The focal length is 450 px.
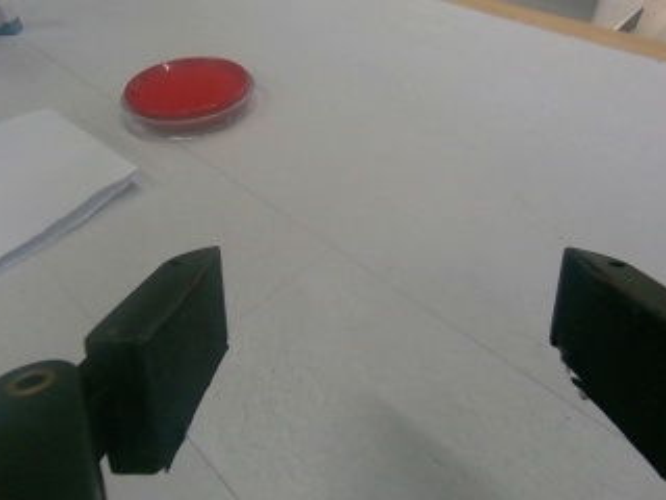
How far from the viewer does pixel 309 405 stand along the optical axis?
151 millimetres

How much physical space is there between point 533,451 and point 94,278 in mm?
179

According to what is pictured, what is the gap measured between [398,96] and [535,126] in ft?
0.286

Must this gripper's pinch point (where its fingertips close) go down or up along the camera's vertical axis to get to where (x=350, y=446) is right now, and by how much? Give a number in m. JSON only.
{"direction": "down", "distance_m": 0.055}

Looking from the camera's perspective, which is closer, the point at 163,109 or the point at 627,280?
the point at 627,280

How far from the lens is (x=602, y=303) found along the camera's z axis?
3.17 inches

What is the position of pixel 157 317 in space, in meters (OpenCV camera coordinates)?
(-0.027, 0.010, 0.069)

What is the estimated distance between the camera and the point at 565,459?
0.445ft

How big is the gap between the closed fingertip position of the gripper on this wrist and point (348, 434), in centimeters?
6.2

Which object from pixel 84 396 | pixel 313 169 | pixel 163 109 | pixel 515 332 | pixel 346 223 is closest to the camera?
pixel 84 396

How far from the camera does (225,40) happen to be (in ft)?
1.194

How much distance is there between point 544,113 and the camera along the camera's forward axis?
0.897 feet

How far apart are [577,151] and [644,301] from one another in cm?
20.4

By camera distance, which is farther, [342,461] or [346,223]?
[346,223]

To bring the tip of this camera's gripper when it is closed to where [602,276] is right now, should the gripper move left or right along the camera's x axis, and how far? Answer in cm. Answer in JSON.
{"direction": "right", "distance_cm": 3.7}

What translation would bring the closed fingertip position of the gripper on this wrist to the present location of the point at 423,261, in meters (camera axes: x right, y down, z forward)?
(0.026, -0.001, 0.082)

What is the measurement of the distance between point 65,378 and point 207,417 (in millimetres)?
95

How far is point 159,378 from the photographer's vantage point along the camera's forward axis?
6.7cm

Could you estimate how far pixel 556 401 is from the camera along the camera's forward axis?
0.487ft

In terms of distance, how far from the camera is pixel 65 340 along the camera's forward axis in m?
0.172

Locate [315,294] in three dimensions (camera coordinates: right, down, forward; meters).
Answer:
(-0.007, 0.018, 0.184)

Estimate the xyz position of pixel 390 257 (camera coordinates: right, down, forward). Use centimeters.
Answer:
(2.5, 0.3, 19.6)

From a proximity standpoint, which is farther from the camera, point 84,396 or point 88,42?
point 88,42

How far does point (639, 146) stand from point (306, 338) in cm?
21.9

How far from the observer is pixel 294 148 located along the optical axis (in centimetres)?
25.6

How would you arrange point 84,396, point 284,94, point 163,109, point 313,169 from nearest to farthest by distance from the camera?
point 84,396 → point 313,169 → point 163,109 → point 284,94

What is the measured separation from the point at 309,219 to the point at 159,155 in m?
0.102
